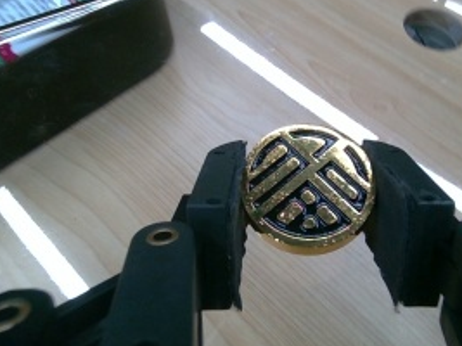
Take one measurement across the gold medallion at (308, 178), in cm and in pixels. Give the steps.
Physical size ≈ 3.2 cm
Edge pixels: (308, 127), (308, 253)
Apparent size = 253 − 127 = 126 px
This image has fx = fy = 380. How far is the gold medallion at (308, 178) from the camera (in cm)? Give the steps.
Distance from the camera = focal length × physical size ÷ apparent size = 380 × 3.2 ÷ 126 = 9.7 cm
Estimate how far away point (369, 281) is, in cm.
19.7
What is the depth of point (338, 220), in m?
0.09
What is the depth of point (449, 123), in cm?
25.3
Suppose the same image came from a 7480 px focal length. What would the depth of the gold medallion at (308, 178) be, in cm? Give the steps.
Distance from the camera = focal length × physical size ÷ apparent size = 7480 × 3.2 ÷ 126 = 190.0 cm
